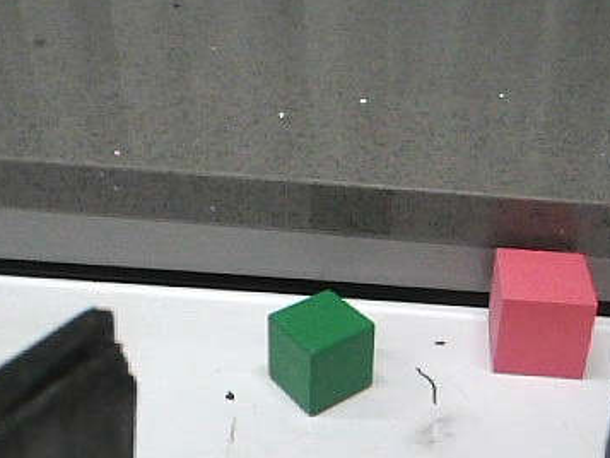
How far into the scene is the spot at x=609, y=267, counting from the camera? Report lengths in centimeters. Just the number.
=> 57.6
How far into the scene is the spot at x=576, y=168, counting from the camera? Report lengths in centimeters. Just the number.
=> 59.2
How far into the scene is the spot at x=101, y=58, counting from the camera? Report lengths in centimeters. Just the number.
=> 77.9
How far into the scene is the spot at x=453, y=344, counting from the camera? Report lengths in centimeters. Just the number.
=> 57.1
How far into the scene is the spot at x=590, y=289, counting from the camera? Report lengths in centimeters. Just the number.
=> 52.0
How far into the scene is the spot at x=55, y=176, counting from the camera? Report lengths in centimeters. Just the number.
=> 60.2
